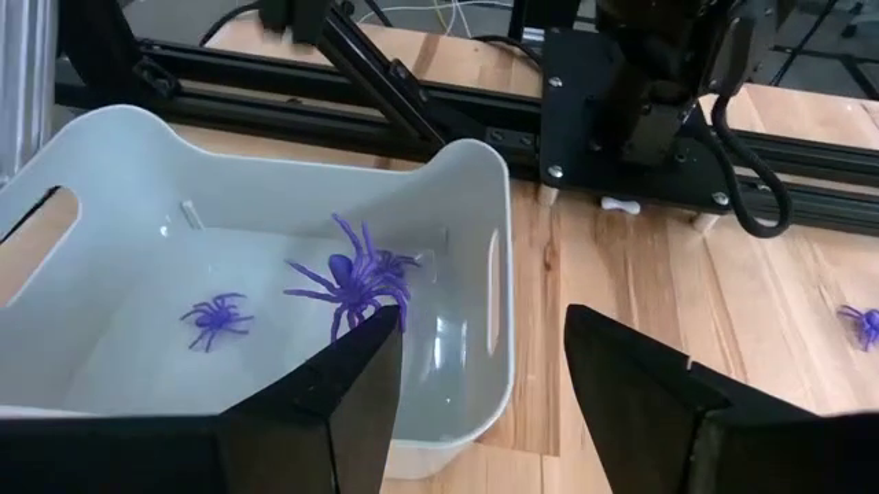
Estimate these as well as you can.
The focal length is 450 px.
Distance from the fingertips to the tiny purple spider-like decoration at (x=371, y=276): 14.3 centimetres.
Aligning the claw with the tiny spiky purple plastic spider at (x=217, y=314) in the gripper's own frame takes 13.0 centimetres to the left and 5.8 centimetres down.
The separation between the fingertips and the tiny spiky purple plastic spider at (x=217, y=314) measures 17.8 centimetres.
